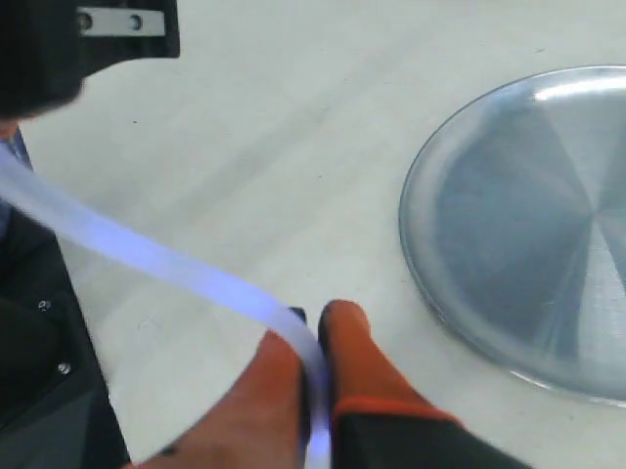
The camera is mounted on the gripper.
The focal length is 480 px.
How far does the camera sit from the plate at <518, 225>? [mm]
344 millimetres or so.
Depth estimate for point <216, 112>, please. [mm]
Estimated at 529 millimetres.
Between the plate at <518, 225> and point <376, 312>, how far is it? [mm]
Around 118 millimetres.
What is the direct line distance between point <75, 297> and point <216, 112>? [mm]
Estimated: 236 millimetres.
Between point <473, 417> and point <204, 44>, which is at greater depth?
Point <204, 44> sits farther back.
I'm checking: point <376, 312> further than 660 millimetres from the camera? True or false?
False
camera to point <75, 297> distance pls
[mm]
I'd estimate 469 millimetres.
